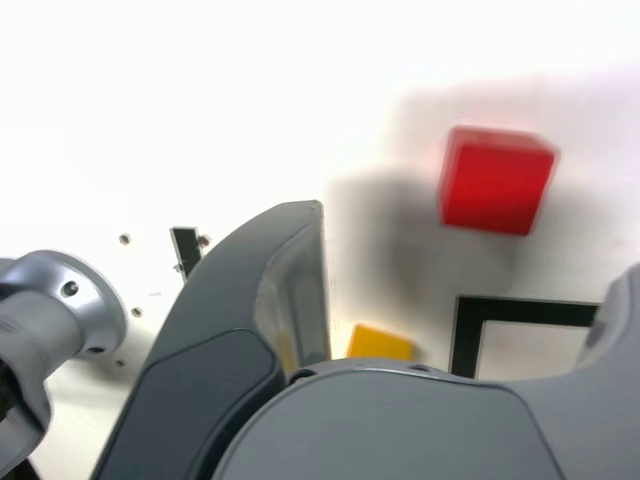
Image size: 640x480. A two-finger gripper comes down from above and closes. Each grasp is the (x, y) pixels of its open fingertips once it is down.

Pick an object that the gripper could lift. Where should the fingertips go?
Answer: [[420, 166], [552, 178]]

